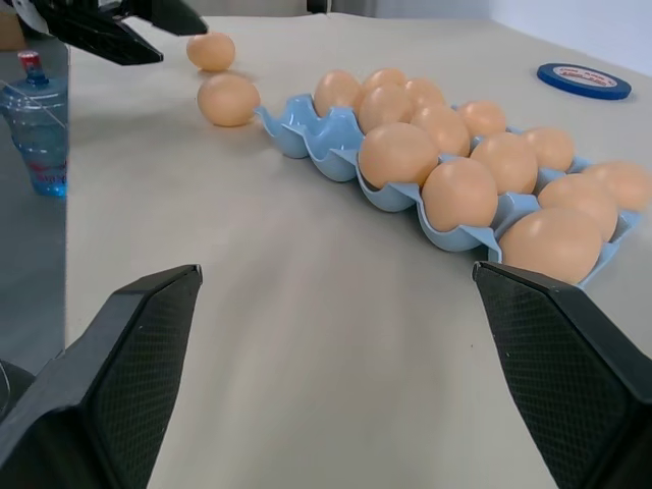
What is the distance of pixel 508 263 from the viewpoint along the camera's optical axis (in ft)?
0.673

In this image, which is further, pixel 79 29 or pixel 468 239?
pixel 79 29

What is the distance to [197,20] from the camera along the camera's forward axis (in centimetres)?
34.5

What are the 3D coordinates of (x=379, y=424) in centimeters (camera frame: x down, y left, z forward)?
(7.0, -2.3, 15.4)

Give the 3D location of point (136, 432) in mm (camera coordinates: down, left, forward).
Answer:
(31, 30, 65)

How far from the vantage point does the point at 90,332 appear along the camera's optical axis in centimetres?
6.4

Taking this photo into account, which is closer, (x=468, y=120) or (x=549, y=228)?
(x=549, y=228)

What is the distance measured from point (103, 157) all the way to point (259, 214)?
13.1 cm

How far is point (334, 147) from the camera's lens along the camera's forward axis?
0.944 ft

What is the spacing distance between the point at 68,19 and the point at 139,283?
28.6 cm

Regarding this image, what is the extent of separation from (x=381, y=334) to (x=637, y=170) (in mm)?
208

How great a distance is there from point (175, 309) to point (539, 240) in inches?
7.03

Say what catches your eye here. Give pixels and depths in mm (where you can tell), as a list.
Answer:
- carton (316, 137): 293 mm
- water bottle (36, 122)

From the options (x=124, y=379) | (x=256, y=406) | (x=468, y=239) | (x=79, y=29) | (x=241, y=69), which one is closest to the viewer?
(x=124, y=379)

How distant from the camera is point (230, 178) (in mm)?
287

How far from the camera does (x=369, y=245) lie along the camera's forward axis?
24.3 cm

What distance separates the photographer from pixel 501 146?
246 millimetres

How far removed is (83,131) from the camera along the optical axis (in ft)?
1.028
